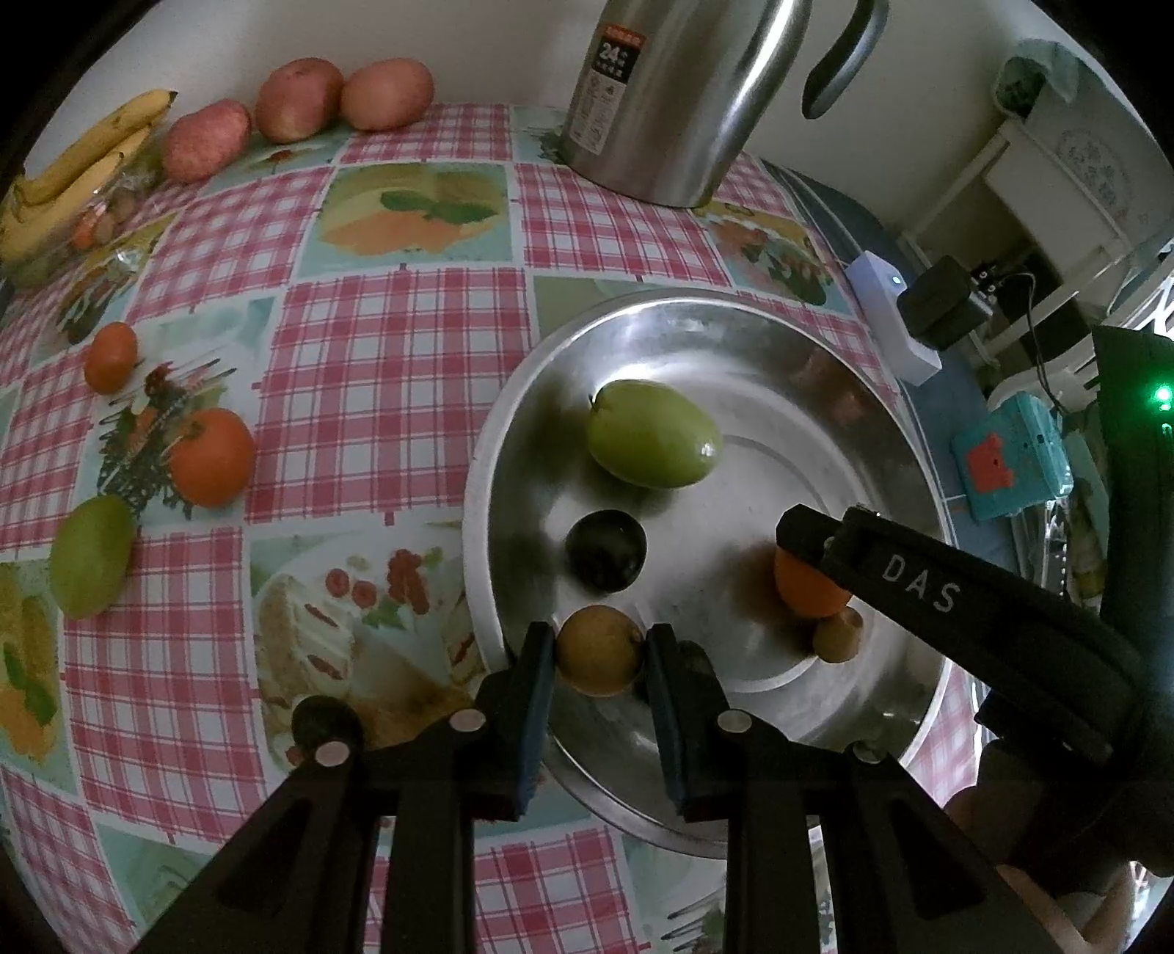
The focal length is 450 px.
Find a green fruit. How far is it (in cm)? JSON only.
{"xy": [654, 432], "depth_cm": 15.0}
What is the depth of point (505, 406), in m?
0.139
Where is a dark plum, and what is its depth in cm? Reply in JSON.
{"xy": [606, 550], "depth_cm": 14.6}
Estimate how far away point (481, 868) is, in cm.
11.9
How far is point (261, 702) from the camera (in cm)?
11.6
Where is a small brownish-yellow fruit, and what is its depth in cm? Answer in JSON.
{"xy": [598, 649], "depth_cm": 10.8}
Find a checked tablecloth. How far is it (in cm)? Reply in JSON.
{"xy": [367, 367], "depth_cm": 16.2}
